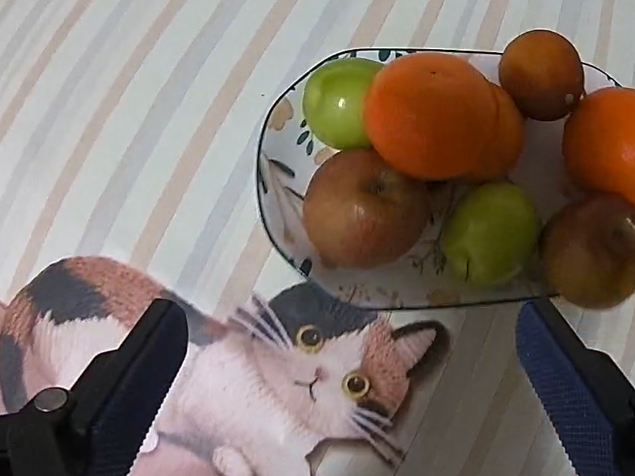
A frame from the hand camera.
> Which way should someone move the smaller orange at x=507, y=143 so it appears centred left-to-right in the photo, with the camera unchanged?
Left.
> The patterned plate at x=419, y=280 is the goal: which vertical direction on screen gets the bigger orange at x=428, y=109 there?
Down.
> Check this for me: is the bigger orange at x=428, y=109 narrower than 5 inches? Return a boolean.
True
